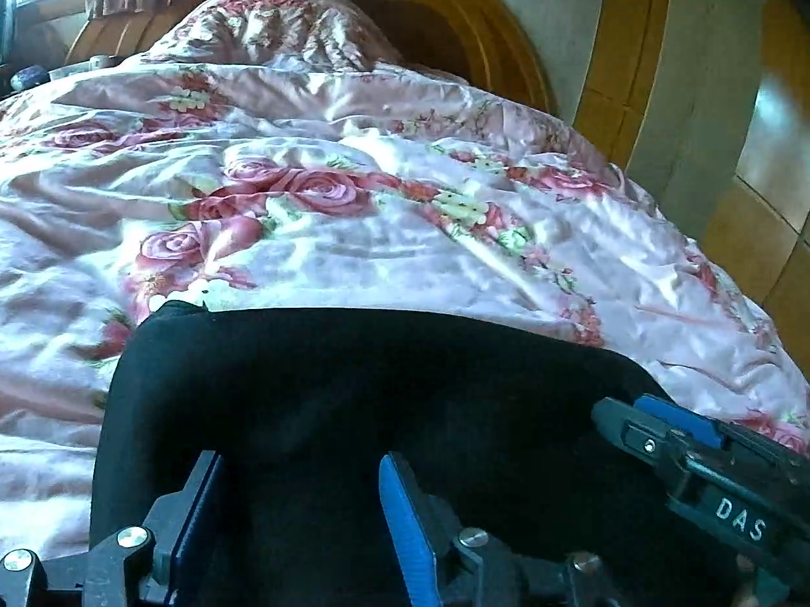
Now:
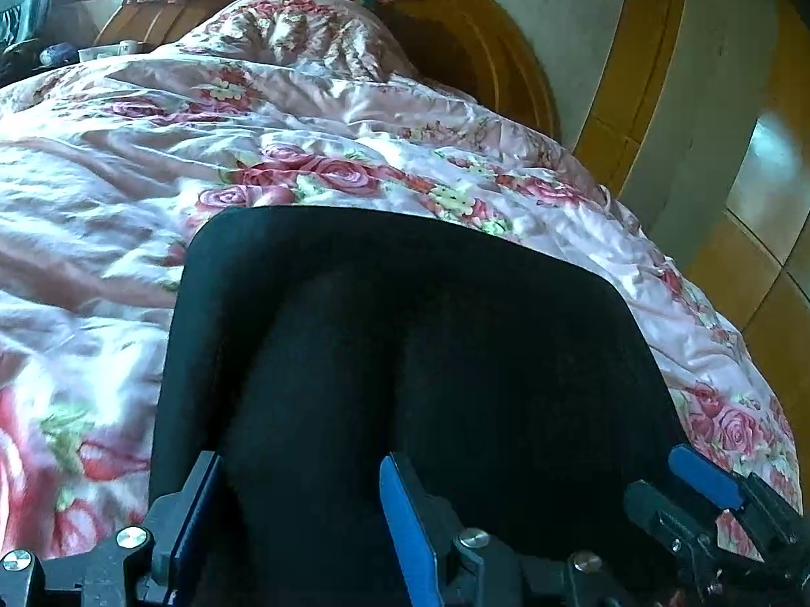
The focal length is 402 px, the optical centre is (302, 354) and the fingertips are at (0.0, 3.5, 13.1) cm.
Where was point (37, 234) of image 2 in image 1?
out of view
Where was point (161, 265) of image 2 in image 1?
[91, 360]
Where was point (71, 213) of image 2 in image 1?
out of view
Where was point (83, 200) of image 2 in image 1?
[4, 273]
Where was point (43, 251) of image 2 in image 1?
out of view
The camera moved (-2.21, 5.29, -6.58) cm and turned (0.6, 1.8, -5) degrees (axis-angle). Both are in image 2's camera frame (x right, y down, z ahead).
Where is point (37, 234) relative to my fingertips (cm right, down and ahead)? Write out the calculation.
Match in image 1: out of view, so can't triangulate
Depth by eye ≈ 21.6 cm
Right of the camera ≈ -17.6 cm
Down from the camera ≈ -8.0 cm
From the fingertips = (right, down, depth) - fingertips = (-17.6, -8.0, 21.6) - (0.0, 3.5, 13.1) = (-17.6, -11.5, 8.5) cm
Would the fingertips close on that exact spot? no
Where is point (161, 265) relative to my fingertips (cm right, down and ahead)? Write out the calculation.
Match in image 1: (91, 360)
Lens distortion: too large to triangulate
Depth by eye ≈ 25.0 cm
Right of the camera ≈ -9.4 cm
Down from the camera ≈ -5.9 cm
From the fingertips = (right, down, depth) - fingertips = (-9.4, -5.9, 25.0) - (0.0, 3.5, 13.1) = (-9.4, -9.4, 11.9) cm
Would the fingertips close on that exact spot? no
